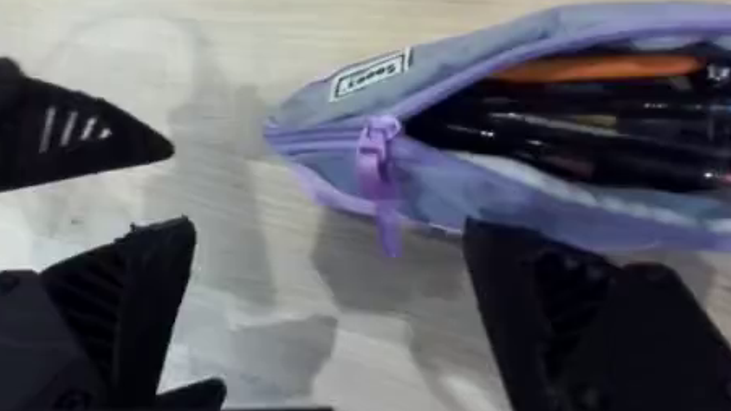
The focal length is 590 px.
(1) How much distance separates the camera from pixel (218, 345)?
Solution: I'd say 0.363 metres.
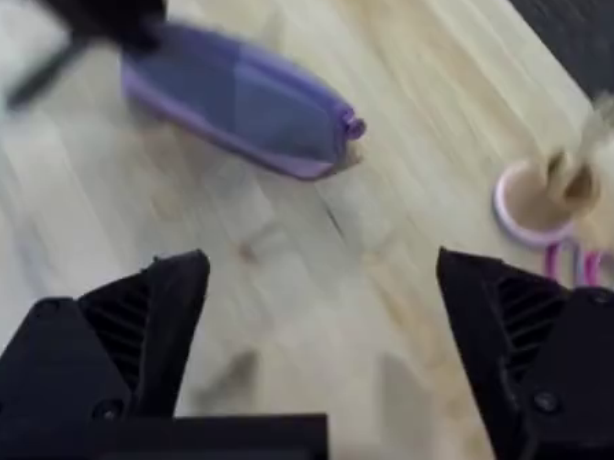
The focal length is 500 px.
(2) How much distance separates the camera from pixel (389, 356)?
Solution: I'd say 0.426 metres.
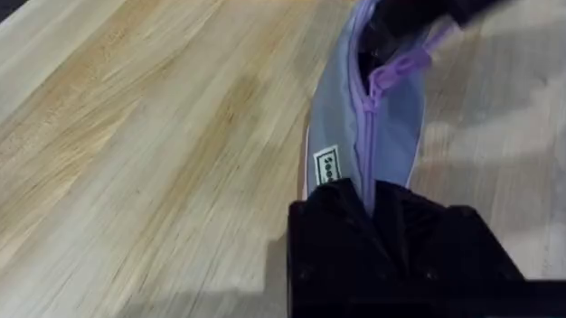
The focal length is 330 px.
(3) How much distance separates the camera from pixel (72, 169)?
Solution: I'd say 0.272 metres.
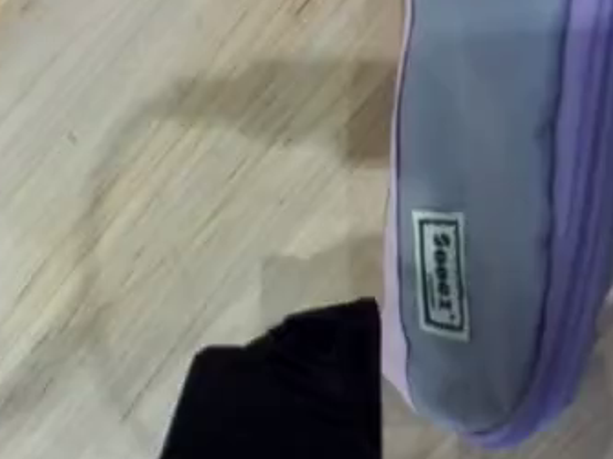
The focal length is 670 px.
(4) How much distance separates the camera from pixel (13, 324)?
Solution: I'd say 0.281 metres.
